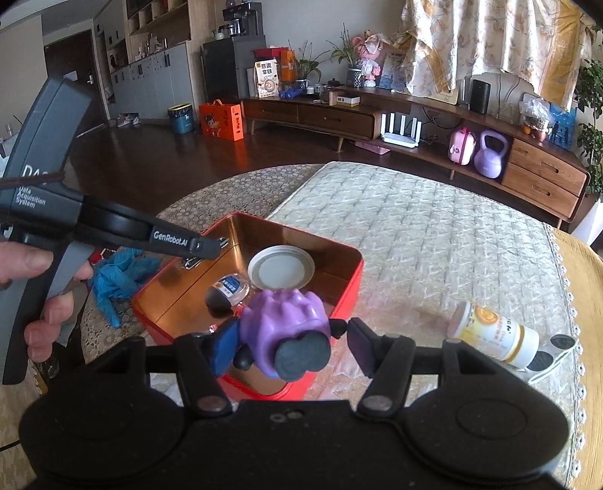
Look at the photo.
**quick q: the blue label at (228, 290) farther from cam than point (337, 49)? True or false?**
false

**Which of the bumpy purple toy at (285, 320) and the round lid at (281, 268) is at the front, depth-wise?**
bumpy purple toy

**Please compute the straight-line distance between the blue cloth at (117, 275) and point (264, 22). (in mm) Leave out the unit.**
2518

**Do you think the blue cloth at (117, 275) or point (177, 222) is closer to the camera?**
blue cloth at (117, 275)

